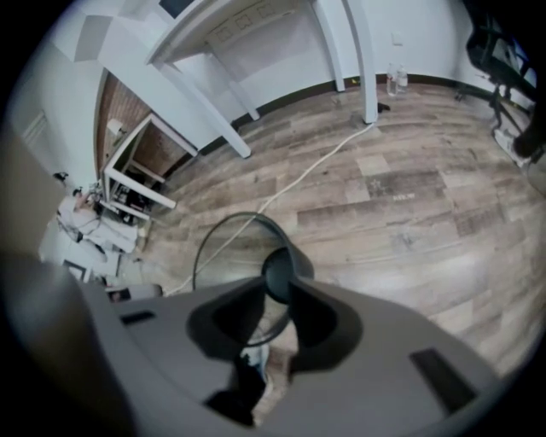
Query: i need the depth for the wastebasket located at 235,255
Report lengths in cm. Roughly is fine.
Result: 54
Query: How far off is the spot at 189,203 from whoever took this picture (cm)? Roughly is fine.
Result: 93
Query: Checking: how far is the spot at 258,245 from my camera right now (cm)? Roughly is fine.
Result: 51
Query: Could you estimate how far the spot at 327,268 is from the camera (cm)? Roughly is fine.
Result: 37
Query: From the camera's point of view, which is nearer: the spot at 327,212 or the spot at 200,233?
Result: spot at 327,212
